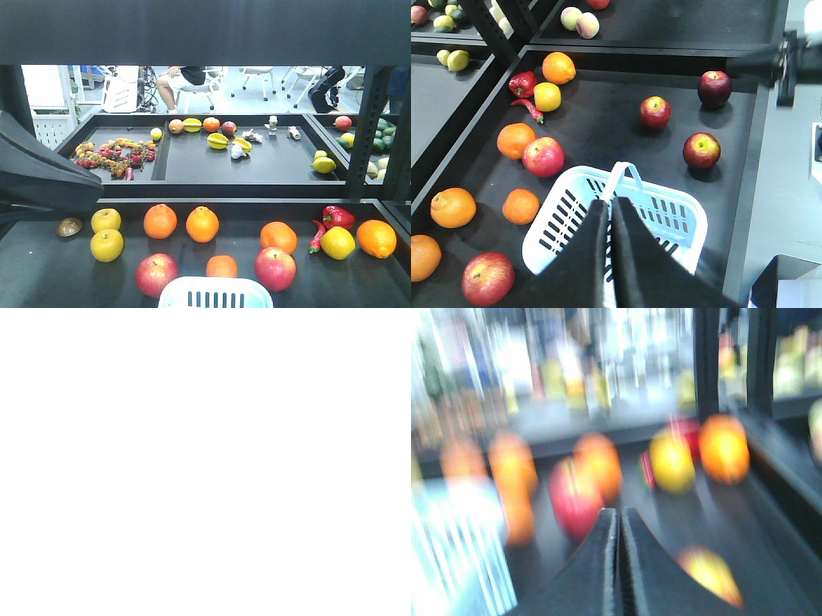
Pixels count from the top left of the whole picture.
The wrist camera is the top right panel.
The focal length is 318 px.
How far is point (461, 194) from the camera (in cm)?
74.2
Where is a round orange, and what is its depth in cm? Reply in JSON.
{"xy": [515, 140], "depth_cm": 78.3}
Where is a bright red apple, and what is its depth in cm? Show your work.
Pixel: (544, 157)
Edges: (530, 171), (558, 143)
Span in pixels = √((558 - 530)² + (171 - 143)²) = 40 px
True span ≈ 9.1 cm
Depth = focal length × true span / span in pixels = 318 × 9.1 / 40 = 72.3 cm
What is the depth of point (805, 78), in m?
0.42
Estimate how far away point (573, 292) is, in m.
0.06
